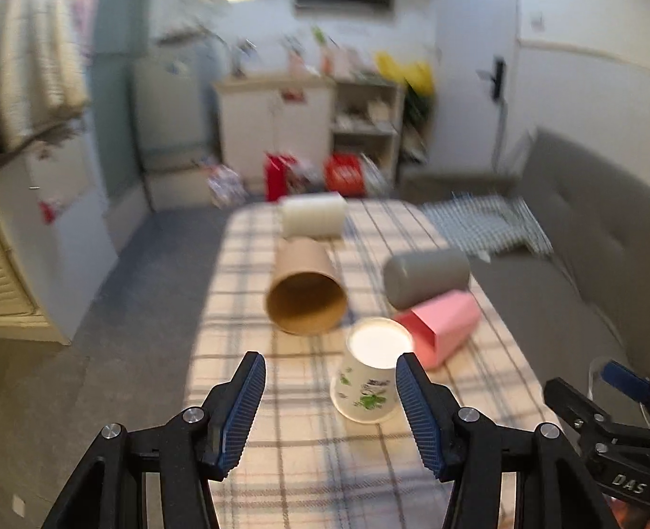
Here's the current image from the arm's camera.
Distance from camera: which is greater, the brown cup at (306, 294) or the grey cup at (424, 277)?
the brown cup
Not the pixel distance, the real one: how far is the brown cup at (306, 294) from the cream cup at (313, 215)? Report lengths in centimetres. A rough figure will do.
14 centimetres
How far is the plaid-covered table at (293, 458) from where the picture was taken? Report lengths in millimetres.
209 millimetres
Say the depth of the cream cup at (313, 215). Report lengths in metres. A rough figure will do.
0.46 metres
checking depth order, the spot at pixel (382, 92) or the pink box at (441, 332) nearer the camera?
the pink box at (441, 332)
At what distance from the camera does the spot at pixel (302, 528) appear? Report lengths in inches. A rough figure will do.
6 inches
